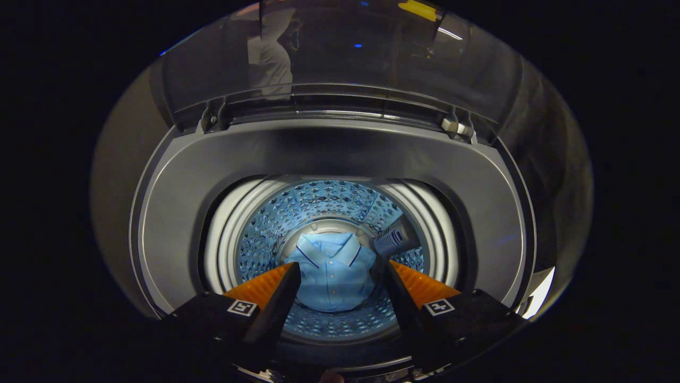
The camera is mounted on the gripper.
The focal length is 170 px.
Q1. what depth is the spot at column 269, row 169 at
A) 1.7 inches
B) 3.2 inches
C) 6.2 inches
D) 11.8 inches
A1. C)

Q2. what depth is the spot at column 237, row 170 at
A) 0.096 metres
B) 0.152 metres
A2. B)

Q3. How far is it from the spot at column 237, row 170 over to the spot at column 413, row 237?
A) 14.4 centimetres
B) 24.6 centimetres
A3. B)

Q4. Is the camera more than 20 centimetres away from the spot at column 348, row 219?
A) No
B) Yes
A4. B)

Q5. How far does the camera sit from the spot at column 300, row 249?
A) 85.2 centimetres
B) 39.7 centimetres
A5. B)

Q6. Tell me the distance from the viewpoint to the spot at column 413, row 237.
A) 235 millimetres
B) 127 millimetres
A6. A)

